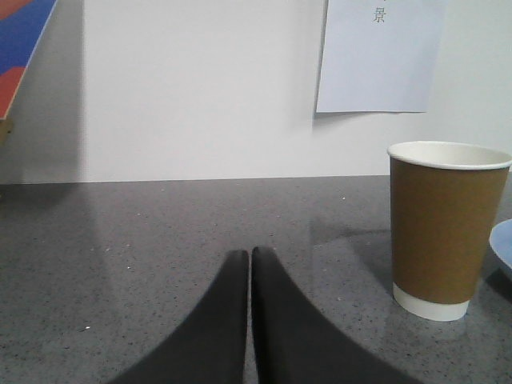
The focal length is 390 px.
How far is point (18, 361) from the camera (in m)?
0.267
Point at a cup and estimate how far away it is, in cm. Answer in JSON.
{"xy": [443, 229], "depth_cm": 28.6}
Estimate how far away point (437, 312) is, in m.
0.306
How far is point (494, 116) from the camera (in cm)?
69.3
